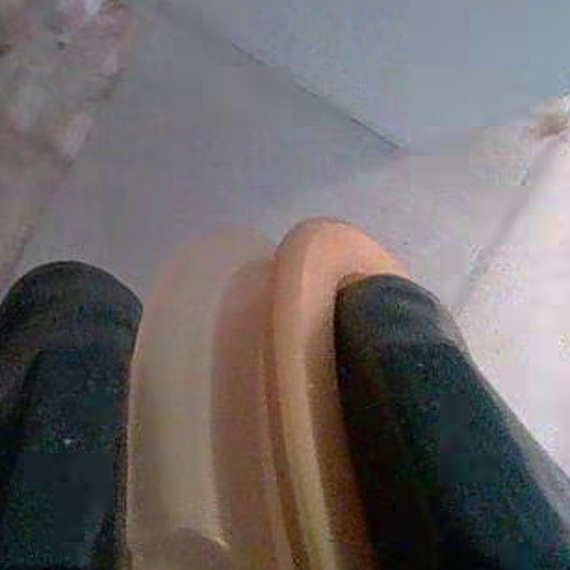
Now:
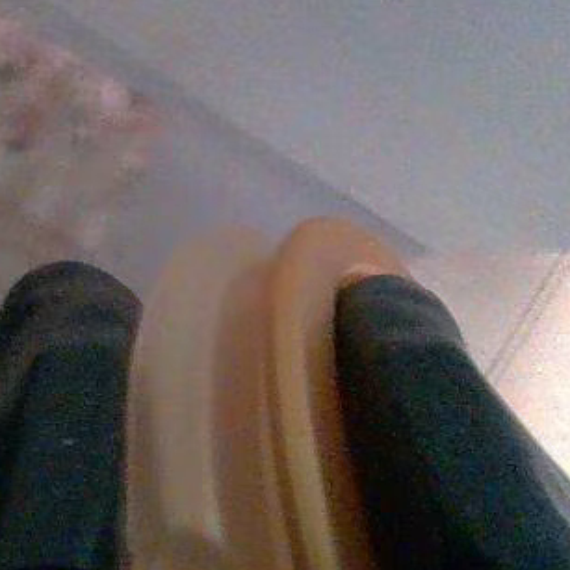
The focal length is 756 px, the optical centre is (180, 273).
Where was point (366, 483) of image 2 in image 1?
on the gripper
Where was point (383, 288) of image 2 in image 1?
on the gripper
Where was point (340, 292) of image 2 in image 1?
on the gripper
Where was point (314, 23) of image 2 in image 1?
out of view
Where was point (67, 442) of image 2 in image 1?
on the gripper
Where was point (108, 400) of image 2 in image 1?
on the gripper
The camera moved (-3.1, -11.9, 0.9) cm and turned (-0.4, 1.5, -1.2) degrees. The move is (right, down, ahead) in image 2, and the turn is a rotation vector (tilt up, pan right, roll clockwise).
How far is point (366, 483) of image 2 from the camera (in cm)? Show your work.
Same point in image 1: it moves with the camera, so can't triangulate
Estimated depth ≈ 6.3 cm
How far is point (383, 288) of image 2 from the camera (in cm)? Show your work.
Same point in image 1: it moves with the camera, so can't triangulate
Estimated depth ≈ 8.1 cm
